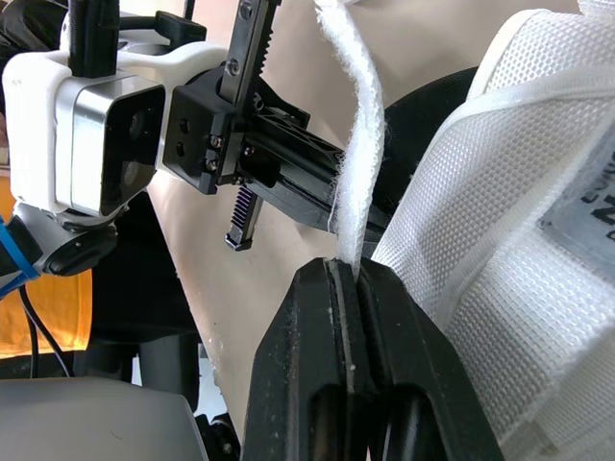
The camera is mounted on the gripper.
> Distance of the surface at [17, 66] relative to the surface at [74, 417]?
Close to 23.9 centimeters.
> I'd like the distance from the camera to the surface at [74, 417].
Approximately 25.0 centimeters.
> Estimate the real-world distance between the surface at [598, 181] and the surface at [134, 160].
Around 13.3 centimeters, point to point.
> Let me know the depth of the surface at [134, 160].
About 13.2 centimeters.
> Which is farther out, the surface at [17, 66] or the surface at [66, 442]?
The surface at [66, 442] is deeper.
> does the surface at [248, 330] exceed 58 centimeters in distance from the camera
no
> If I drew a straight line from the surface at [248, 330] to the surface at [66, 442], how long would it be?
Approximately 13.2 centimeters.
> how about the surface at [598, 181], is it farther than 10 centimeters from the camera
no
